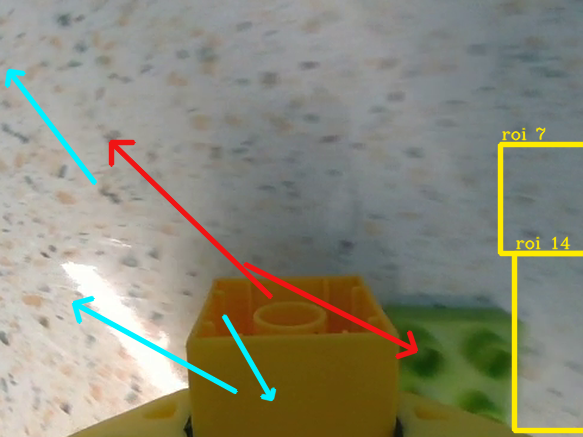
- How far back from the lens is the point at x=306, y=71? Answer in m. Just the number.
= 0.103
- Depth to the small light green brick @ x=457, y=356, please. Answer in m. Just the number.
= 0.102
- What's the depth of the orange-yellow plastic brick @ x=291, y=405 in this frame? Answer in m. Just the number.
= 0.069
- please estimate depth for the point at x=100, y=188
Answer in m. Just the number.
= 0.105
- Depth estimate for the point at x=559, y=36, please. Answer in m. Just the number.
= 0.103
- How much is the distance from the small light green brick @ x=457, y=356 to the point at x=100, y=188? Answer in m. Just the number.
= 0.088
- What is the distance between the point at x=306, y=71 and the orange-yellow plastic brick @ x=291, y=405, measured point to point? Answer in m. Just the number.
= 0.069
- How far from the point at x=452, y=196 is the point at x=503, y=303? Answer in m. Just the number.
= 0.030
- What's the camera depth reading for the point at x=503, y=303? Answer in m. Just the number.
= 0.112
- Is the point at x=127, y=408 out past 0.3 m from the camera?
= No.
